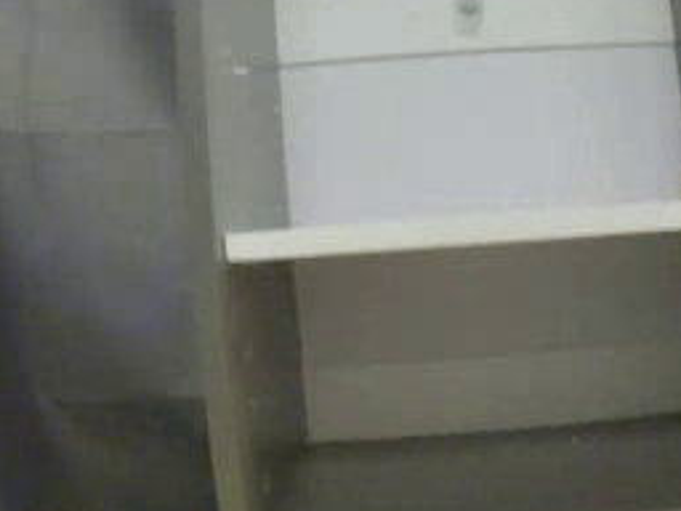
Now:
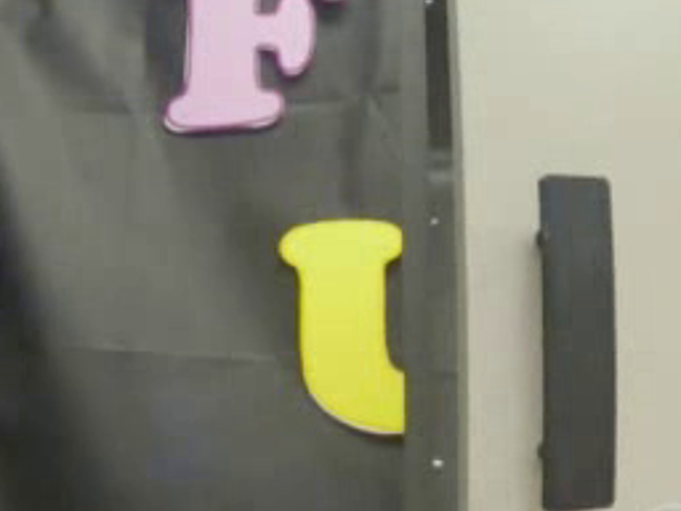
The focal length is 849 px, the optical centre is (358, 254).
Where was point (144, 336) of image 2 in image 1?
[50, 123]
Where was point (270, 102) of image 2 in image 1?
out of view
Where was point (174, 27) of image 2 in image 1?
out of view
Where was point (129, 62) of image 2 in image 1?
out of view
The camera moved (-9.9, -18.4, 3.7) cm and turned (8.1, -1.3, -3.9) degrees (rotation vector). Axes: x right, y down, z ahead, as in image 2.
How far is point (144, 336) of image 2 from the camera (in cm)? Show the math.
Match in image 1: (50, 123)
Lens distortion: too large to triangulate
Depth by eye ~ 101.7 cm
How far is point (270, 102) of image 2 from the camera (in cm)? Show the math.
Match in image 1: out of view, so can't triangulate
Depth by eye ~ 113.6 cm
